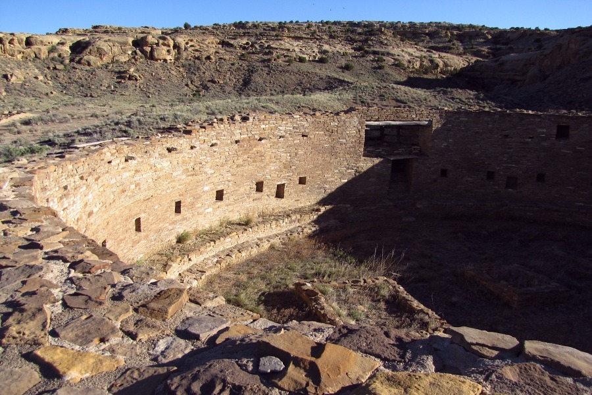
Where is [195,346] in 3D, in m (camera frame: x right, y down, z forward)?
(-0.79, 1.17, 3.64)

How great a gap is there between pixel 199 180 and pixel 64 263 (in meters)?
6.60

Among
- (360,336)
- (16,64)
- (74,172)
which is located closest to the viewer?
(360,336)

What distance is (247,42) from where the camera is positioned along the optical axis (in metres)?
37.4

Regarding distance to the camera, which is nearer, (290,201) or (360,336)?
(360,336)

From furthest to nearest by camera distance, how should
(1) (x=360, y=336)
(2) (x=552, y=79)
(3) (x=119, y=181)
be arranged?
(2) (x=552, y=79) → (3) (x=119, y=181) → (1) (x=360, y=336)

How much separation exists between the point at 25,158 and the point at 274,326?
653 cm

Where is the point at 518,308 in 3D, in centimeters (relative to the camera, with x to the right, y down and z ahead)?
(438, 219, 917)

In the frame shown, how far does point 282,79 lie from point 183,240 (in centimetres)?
2149

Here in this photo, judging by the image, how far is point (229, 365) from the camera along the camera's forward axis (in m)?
3.09

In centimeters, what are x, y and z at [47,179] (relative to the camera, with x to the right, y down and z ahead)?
(-375, -27, 701)

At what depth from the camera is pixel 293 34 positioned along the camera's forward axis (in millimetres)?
42375

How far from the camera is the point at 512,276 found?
10.2 metres

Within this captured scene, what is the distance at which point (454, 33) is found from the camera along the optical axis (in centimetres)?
4753

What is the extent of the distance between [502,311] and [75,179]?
8.19 metres

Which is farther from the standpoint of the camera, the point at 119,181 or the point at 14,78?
the point at 14,78

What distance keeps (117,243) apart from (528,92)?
69.4 ft

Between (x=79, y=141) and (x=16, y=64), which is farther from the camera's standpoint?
(x=16, y=64)

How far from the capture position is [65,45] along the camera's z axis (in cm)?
3134

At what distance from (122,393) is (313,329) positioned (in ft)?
5.52

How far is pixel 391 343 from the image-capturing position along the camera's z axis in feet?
12.3

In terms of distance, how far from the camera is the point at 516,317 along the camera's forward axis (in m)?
8.92

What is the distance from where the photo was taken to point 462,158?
1542 centimetres
